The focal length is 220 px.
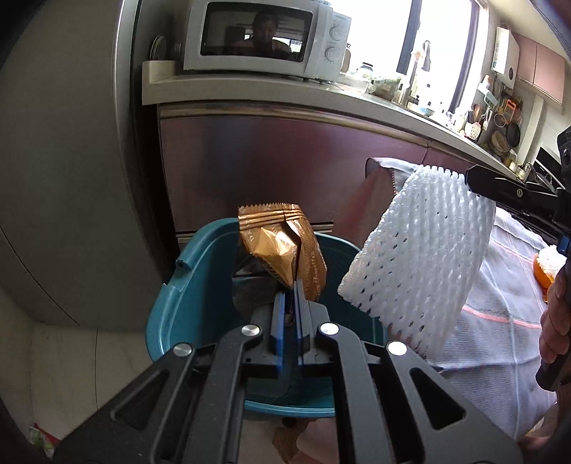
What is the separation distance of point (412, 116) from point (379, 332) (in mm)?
562

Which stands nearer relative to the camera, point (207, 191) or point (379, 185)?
point (379, 185)

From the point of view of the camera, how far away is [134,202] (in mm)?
335

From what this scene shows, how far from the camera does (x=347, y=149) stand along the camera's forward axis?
48.5 cm

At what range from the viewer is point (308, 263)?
0.127 meters

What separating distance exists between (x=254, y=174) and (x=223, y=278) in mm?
280

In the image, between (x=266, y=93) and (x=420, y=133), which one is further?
(x=420, y=133)

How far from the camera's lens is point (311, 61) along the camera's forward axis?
0.461m

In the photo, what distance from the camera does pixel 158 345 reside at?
4.96 inches

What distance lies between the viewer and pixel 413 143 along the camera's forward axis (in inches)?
20.43

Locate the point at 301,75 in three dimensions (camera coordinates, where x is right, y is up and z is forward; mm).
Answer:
(38, 428, 499)

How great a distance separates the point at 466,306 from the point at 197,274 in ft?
0.824

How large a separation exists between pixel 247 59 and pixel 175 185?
374 mm

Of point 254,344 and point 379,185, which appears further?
point 379,185

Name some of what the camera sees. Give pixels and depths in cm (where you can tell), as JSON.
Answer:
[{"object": "gold snack wrapper", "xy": [282, 246], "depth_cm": 11.4}, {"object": "cabinet fronts", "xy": [271, 164], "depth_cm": 46.6}, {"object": "teal bin", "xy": [200, 257], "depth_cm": 21.1}, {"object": "white foam fruit net", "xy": [421, 257]}, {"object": "checked cloth", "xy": [500, 321]}]

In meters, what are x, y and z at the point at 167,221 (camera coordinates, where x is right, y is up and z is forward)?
(-0.314, 0.023, 0.516)

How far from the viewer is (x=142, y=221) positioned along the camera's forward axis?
1.256 ft

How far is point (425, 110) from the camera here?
997 millimetres
